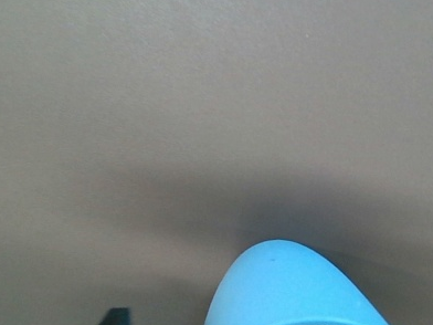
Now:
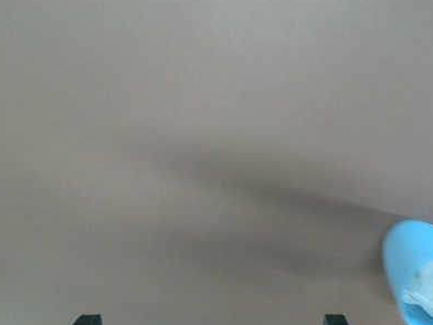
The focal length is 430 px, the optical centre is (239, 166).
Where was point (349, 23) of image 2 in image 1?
out of view
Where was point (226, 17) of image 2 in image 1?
out of view
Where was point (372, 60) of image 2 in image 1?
out of view
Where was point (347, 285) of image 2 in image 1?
out of view
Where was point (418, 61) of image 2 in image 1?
out of view
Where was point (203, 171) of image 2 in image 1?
out of view
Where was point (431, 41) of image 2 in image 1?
out of view
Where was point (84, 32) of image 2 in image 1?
out of view
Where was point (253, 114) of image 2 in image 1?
out of view
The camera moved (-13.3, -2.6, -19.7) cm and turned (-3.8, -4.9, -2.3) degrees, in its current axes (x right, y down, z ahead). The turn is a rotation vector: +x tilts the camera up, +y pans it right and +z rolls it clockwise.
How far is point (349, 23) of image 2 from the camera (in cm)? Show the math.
Match in image 1: out of view, so can't triangulate
Estimated depth: about 38.3 cm
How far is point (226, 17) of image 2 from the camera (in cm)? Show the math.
Match in image 1: out of view, so can't triangulate
Estimated depth: about 38.9 cm
